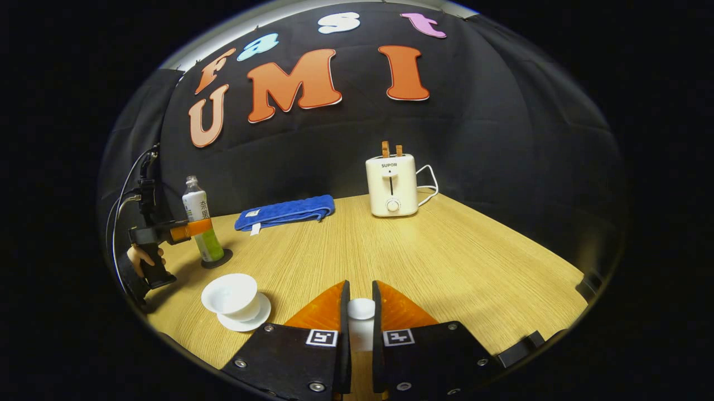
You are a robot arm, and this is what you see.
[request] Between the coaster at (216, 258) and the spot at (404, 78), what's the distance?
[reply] 852 millimeters
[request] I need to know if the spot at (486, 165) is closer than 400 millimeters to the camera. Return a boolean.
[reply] false
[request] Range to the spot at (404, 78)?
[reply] 490 millimeters
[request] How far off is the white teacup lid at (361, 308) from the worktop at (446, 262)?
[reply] 187 millimeters
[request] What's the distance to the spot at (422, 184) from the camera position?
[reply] 673 millimeters
